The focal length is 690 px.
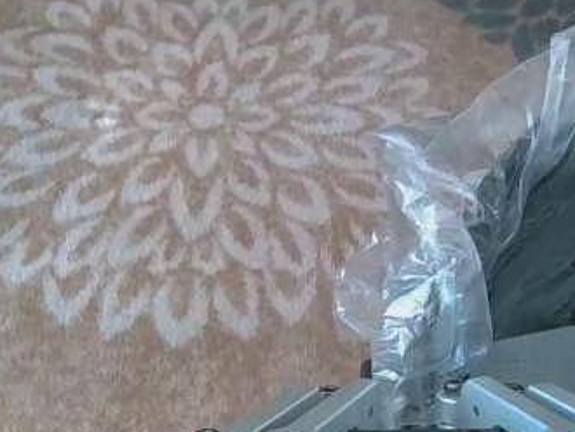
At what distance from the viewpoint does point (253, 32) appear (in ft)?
2.30

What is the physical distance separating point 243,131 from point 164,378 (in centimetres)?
23.5

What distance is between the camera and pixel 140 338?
1.693 ft

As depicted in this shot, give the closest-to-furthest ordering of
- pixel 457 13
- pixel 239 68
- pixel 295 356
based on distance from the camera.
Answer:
pixel 295 356
pixel 239 68
pixel 457 13

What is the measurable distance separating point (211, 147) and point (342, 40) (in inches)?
7.35

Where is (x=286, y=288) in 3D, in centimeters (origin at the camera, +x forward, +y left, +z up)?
(53.9, 0.0, -5.6)

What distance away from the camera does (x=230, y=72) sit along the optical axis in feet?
2.20

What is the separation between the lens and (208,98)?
65.1cm

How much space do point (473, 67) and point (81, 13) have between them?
396 millimetres

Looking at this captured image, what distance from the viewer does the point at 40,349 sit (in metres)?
0.51

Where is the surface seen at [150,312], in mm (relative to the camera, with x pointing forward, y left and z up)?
(528, 100, -72)

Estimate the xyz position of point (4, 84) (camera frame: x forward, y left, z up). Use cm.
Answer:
(65.7, 25.4, 11.9)

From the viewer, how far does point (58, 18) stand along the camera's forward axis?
709 mm

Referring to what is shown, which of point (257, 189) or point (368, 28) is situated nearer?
point (257, 189)

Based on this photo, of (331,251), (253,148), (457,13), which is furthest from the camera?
(457,13)

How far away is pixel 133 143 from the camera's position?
61.9cm

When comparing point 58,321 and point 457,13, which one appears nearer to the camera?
point 58,321

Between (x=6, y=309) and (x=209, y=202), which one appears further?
(x=209, y=202)

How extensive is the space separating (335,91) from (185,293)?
247 millimetres

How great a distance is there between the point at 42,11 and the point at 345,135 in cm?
33.3

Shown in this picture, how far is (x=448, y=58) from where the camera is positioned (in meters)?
0.68

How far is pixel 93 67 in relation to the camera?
0.67m

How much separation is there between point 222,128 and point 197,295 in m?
0.17
